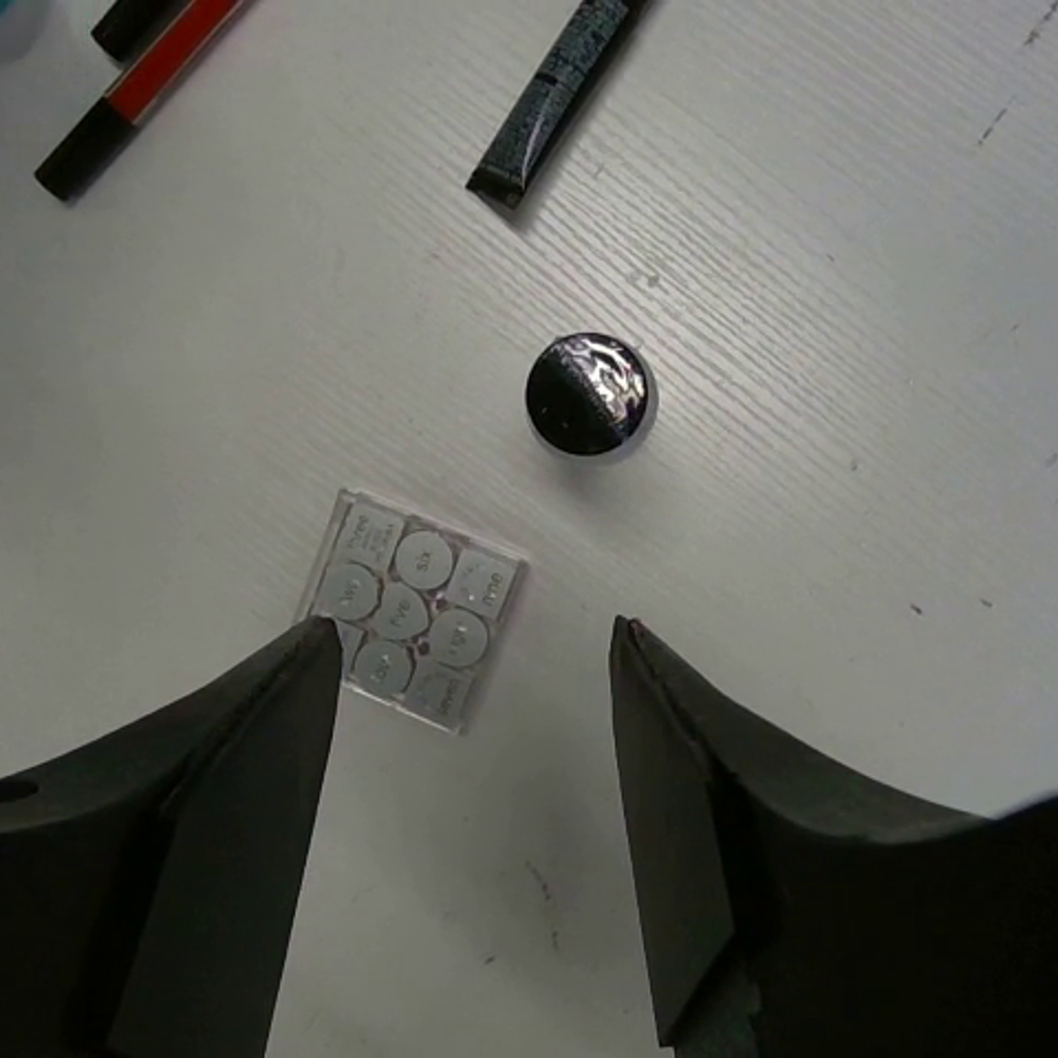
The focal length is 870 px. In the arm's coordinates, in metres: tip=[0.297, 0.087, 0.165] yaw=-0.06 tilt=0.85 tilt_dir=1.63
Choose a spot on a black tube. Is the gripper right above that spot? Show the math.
Black tube: at (525, 142)
Spot straight below the gripper: (550, 569)
Error right in the picture ≈ -0.007 m
Error up in the picture ≈ 0.139 m
Picture right, in the arm's axes = (cos(yaw), sin(yaw)) = (cos(-0.06), sin(-0.06)) = (0.998, -0.060)
Picture up, in the arm's axes = (-sin(yaw), cos(yaw)) = (0.060, 0.998)
Move = error right × picture right + error up × picture up = -0.007 × (0.998, -0.060) + 0.139 × (0.060, 0.998) = (0.001, 0.139) m
Target = tip + move = (0.297, 0.087) + (0.001, 0.139) = (0.298, 0.226) m
Distance to move = √(0.001² + 0.139²) = 0.139 m
Lined up (within 0.02 m)? 0.139 ≥ 0.02, so no
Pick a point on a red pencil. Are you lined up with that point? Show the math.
Red pencil: at (124, 109)
Spot straight below the gripper: (550, 569)
Error right in the picture ≈ -0.151 m
Error up in the picture ≈ 0.160 m
Picture right, in the arm's axes = (cos(yaw), sin(yaw)) = (cos(-0.06), sin(-0.06)) = (0.998, -0.060)
Picture up, in the arm's axes = (-sin(yaw), cos(yaw)) = (0.060, 0.998)
Move = error right × picture right + error up × picture up = -0.151 × (0.998, -0.060) + 0.160 × (0.060, 0.998) = (-0.141, 0.169) m
Target = tip + move = (0.297, 0.087) + (-0.141, 0.169) = (0.156, 0.256) m
Distance to move = √((-0.141)² + 0.169²) = 0.220 m
Lined up (within 0.02 m)? 0.220 ≥ 0.02, so no
